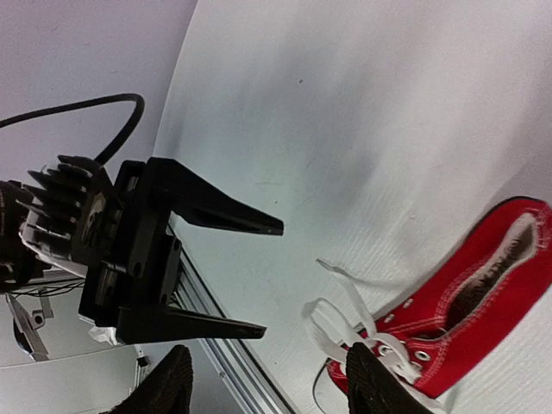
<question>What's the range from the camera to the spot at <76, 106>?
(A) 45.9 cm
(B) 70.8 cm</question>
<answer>(A)</answer>
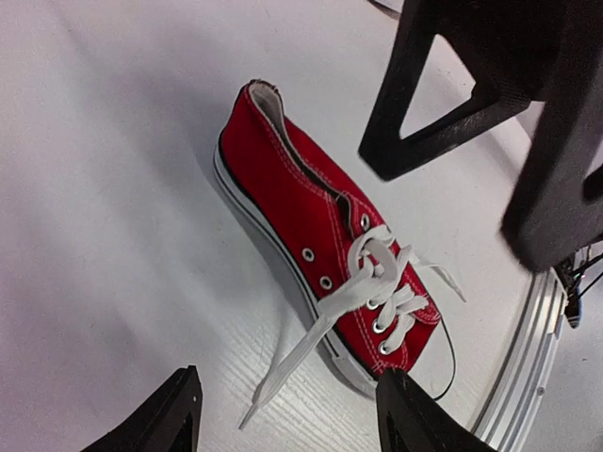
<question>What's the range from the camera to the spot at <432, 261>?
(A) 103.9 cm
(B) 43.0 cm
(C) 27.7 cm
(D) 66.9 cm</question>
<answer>(C)</answer>
